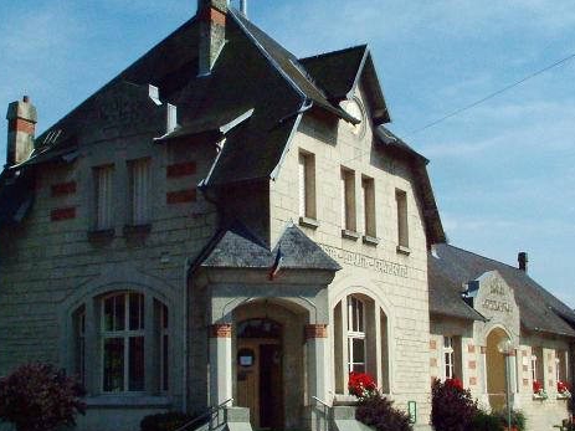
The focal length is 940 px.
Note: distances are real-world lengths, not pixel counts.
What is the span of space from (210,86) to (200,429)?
9.27 meters

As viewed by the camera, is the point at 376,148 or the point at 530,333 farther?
the point at 530,333

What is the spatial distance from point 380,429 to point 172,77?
428 inches

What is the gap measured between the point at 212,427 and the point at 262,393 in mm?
3486

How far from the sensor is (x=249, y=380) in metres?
22.0

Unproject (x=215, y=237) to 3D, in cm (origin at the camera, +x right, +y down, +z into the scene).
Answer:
(-163, 51, 2119)

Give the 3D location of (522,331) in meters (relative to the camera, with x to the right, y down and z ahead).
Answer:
(9.47, 4.66, 37.76)

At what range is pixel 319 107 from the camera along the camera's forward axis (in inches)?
897

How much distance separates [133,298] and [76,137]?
15.3 feet

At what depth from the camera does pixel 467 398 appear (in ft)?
91.7

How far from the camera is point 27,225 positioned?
24.7m

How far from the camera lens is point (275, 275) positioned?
20241mm

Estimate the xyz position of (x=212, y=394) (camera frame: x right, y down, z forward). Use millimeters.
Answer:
(-1591, 3819, 19929)

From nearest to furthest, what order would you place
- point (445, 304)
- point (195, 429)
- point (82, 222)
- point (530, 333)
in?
point (195, 429)
point (82, 222)
point (445, 304)
point (530, 333)

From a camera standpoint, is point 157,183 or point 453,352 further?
point 453,352

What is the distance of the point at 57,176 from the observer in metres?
24.4

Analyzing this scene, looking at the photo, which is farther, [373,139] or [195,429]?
[373,139]

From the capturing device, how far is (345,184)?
80.5ft

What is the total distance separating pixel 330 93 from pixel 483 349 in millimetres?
13338

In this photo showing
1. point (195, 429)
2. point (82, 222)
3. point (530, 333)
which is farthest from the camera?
point (530, 333)

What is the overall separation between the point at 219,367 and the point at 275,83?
23.2 ft

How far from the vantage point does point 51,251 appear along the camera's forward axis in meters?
24.1

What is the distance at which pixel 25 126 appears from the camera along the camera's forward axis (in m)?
26.0
